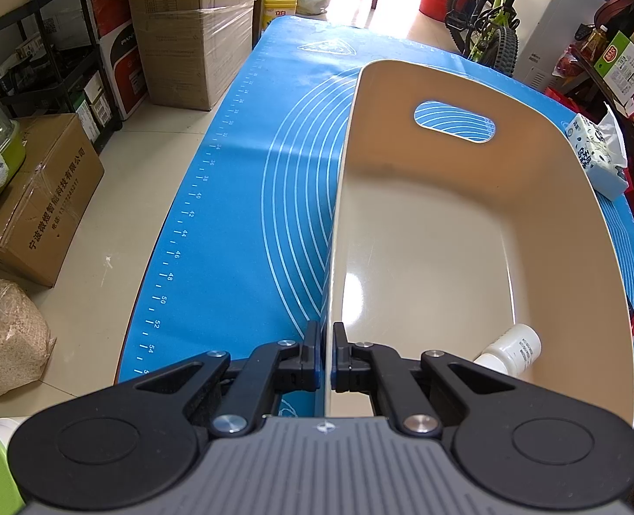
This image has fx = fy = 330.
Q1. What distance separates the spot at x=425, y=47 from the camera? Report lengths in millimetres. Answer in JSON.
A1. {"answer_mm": 458}

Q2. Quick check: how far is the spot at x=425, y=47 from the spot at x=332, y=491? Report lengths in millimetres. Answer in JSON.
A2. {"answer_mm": 606}

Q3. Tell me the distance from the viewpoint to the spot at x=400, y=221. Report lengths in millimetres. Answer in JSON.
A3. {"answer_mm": 285}

